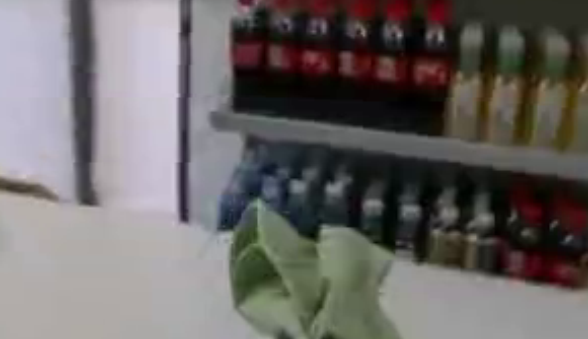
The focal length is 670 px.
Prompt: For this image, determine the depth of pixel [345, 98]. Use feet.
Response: 4.4 feet

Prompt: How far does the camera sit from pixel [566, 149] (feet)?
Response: 4.1 feet

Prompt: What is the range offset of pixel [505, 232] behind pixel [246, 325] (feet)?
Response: 2.7 feet

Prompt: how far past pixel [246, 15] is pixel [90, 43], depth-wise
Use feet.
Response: 2.4 feet

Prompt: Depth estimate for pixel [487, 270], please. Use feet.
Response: 4.3 feet

